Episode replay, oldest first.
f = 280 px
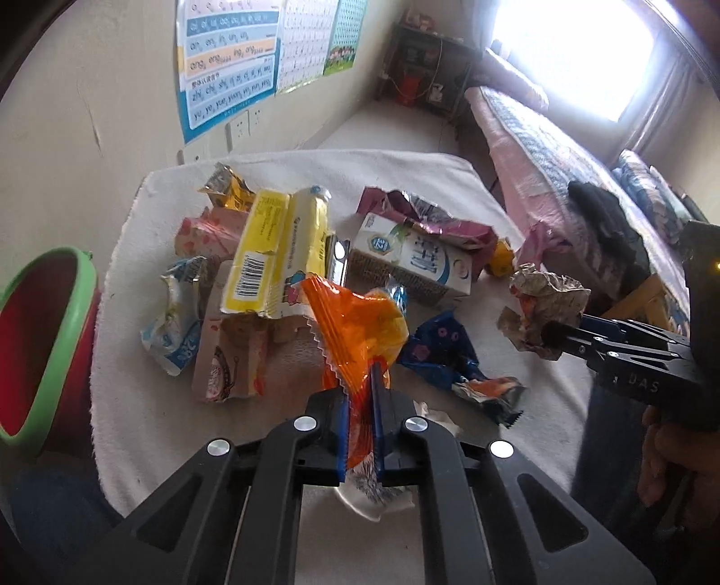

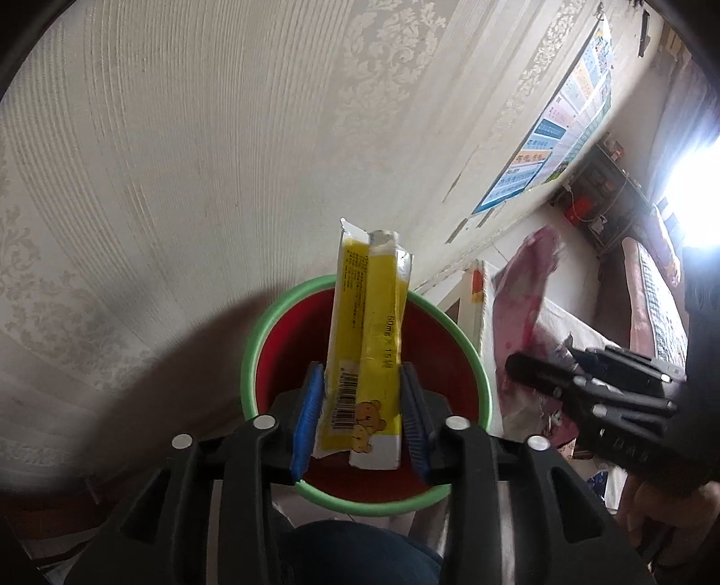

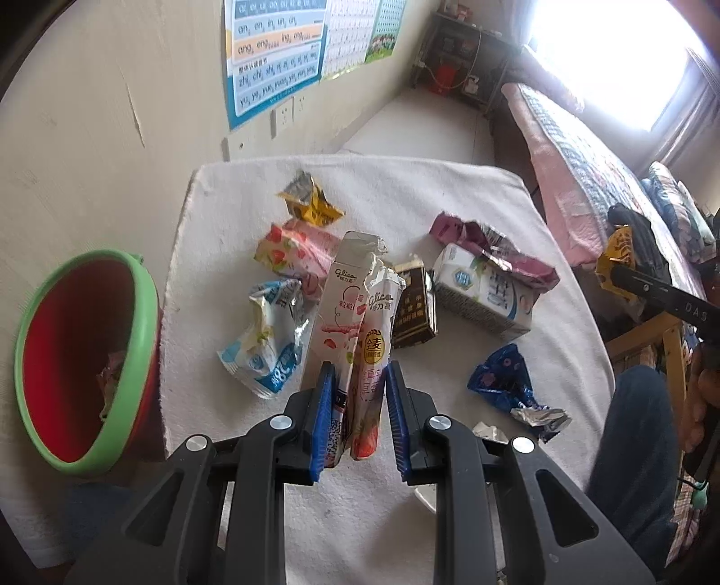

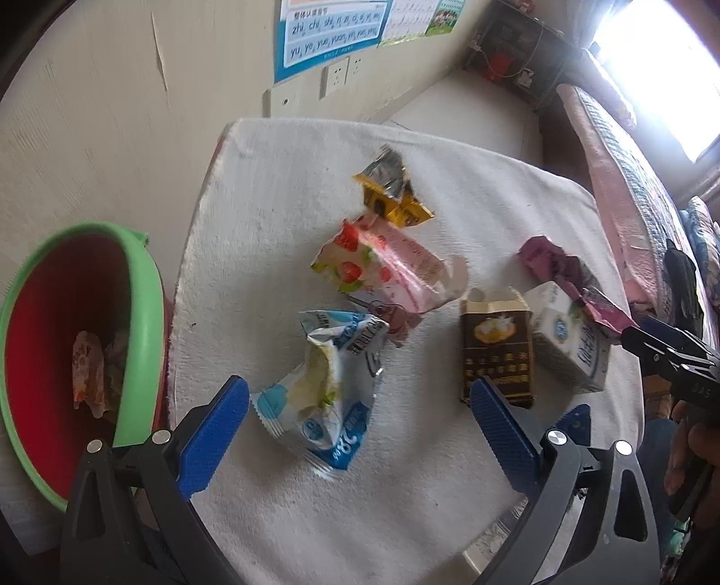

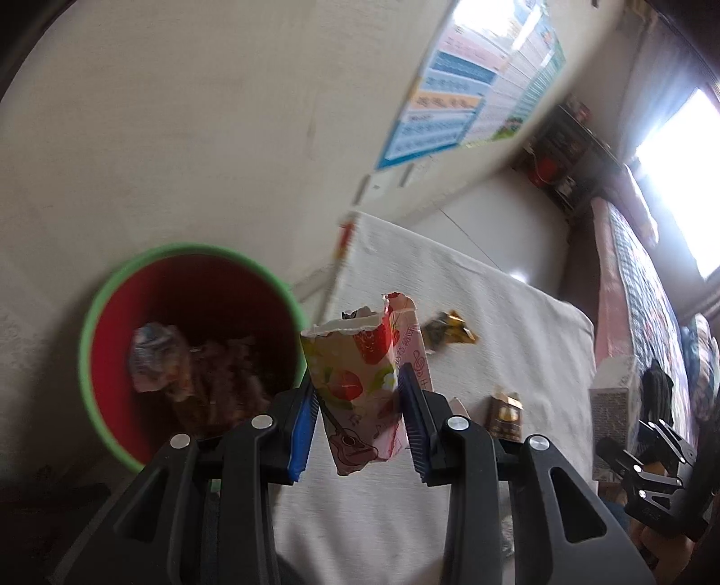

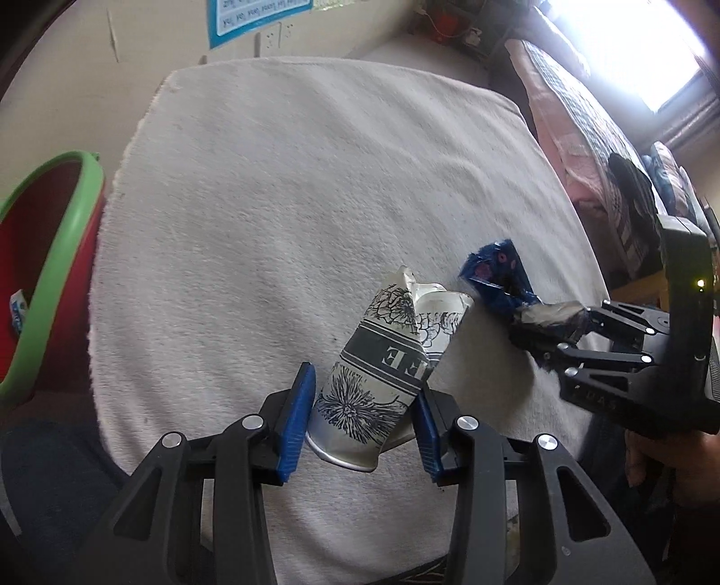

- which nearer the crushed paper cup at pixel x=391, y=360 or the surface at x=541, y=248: The crushed paper cup at pixel x=391, y=360.
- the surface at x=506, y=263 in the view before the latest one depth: 116.8 cm.
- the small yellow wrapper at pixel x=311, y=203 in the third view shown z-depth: 24.2 cm.
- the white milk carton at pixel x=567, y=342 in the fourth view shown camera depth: 17.1 cm.
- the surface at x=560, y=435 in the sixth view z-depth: 19.7 cm.
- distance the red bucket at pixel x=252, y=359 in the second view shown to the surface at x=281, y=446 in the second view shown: 16.2 cm.
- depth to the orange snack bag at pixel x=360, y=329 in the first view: 13.4 cm.
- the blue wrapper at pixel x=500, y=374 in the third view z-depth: 22.7 cm.
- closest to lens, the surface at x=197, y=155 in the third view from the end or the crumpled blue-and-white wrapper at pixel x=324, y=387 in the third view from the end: The crumpled blue-and-white wrapper at pixel x=324, y=387 in the third view from the end.
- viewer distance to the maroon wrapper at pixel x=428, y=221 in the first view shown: 26.8 cm.
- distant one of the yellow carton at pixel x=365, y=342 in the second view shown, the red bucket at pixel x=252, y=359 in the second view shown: The red bucket.
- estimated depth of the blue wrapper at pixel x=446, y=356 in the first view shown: 21.3 cm.
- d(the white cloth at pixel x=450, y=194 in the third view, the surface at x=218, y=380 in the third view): 36.2 cm.
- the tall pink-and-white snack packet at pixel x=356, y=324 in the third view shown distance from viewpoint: 11.4 cm.
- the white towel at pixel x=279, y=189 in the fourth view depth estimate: 20.4 cm.
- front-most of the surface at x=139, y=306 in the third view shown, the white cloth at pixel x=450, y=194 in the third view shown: The surface at x=139, y=306 in the third view shown.
